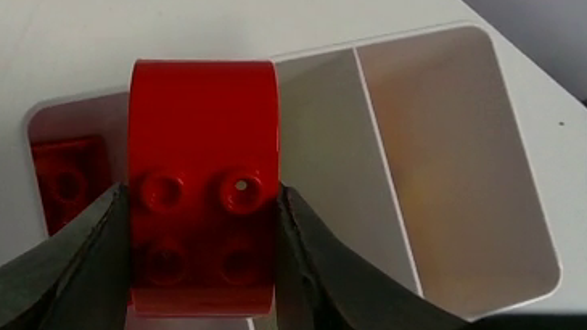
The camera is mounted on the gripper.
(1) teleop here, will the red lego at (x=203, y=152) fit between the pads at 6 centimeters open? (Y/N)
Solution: Y
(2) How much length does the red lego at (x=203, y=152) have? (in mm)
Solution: about 56 millimeters
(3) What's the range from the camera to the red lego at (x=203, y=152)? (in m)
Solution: about 0.131 meters
